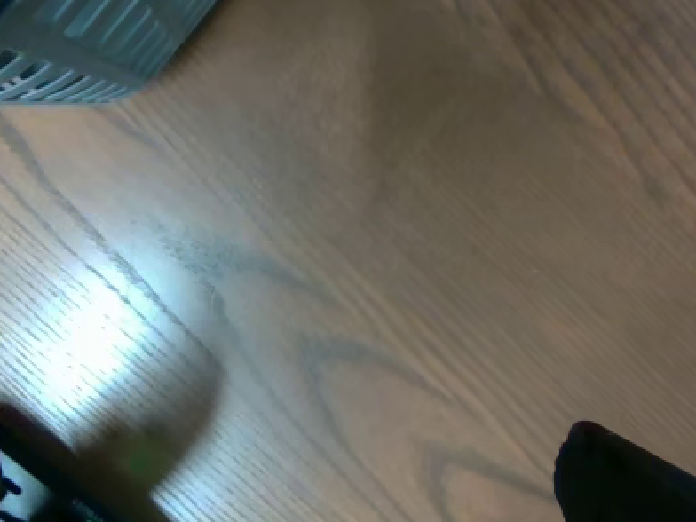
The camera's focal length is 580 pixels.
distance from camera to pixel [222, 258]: 37 cm.
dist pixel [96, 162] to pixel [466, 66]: 24 cm.
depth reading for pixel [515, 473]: 41 cm.
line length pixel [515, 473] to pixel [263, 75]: 31 cm.
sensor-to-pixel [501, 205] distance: 38 cm.
